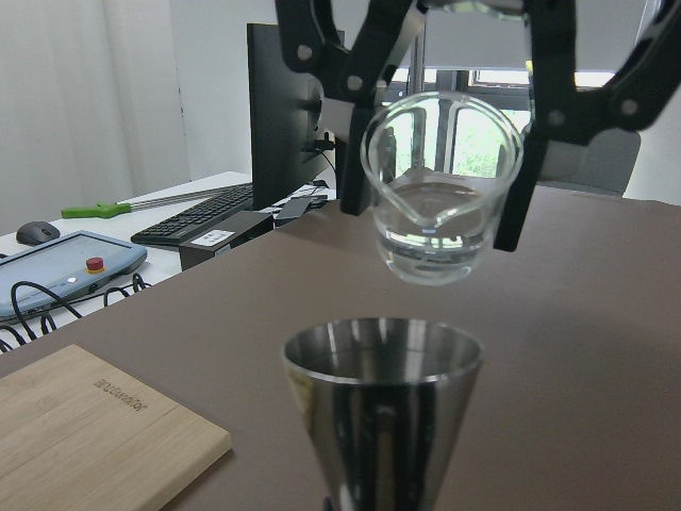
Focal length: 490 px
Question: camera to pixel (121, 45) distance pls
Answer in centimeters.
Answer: 222.3

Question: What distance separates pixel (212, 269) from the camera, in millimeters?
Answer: 745

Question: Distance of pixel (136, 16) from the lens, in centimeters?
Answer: 213.7

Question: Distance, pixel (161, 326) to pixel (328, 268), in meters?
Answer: 0.259

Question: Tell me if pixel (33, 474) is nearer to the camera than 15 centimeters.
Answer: Nope.

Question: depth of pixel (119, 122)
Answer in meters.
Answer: 2.378

